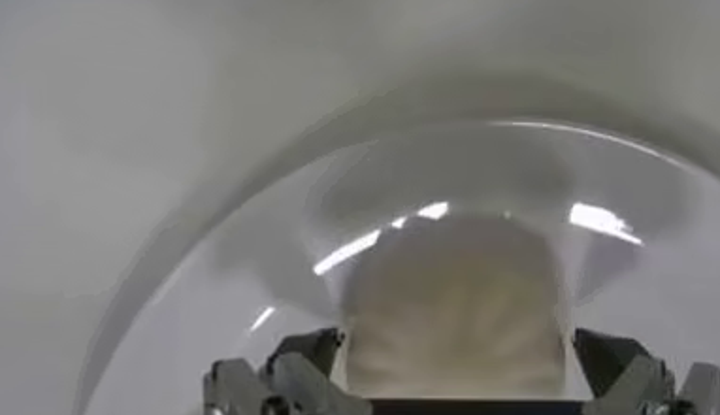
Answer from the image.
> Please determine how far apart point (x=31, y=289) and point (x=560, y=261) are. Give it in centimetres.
20.9 centimeters
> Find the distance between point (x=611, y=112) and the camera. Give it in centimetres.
25.3 centimeters
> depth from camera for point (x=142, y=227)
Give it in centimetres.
26.0 centimeters
